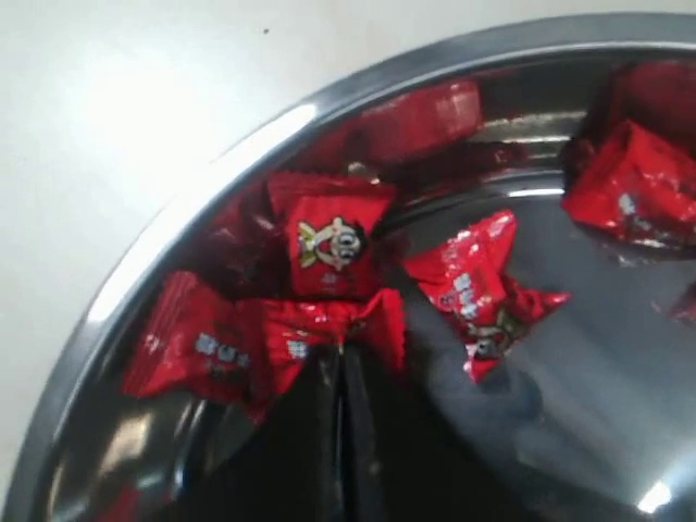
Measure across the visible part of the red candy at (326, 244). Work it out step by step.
Physical size ≈ 2.7 cm
Edges: (322, 295), (332, 176)
Size in the image = √((332 - 322)² + (295 - 176)²) = 119 px
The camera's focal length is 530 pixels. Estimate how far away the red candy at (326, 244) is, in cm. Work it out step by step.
Distance = focal length · physical size / size in the image = 530 · 2.7 / 119 = 12.0 cm
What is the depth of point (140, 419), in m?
0.126
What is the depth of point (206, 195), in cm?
11.6
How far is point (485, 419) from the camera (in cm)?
12.8
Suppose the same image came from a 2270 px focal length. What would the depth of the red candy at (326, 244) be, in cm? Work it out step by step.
Distance = focal length · physical size / size in the image = 2270 · 2.7 / 119 = 51.5 cm
